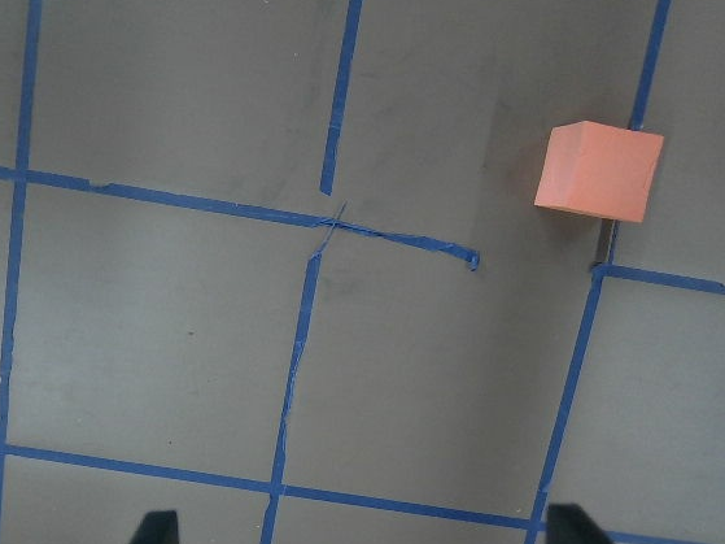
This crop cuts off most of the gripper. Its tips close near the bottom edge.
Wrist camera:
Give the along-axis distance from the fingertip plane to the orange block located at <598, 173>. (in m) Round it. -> 0.29 m
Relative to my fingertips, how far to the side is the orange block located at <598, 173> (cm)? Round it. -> Right: 19 cm
